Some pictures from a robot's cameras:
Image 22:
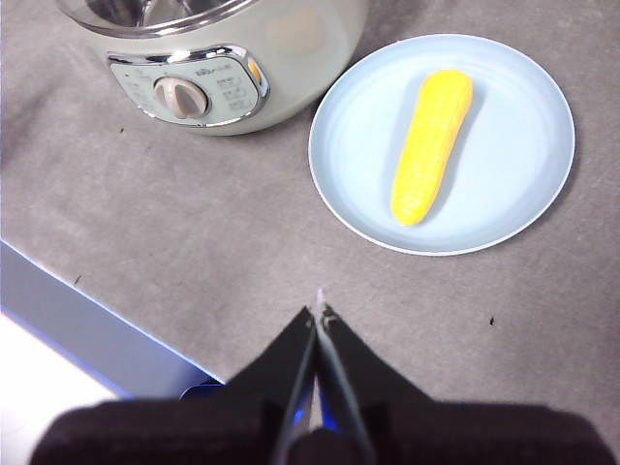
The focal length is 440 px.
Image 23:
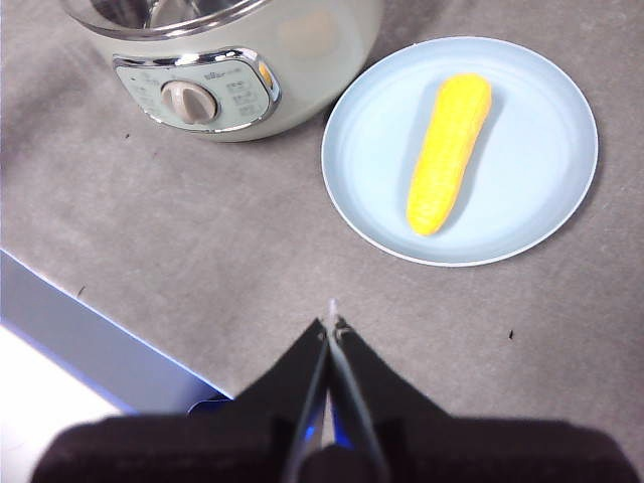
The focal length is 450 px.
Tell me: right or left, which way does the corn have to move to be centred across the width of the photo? left
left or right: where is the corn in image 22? right
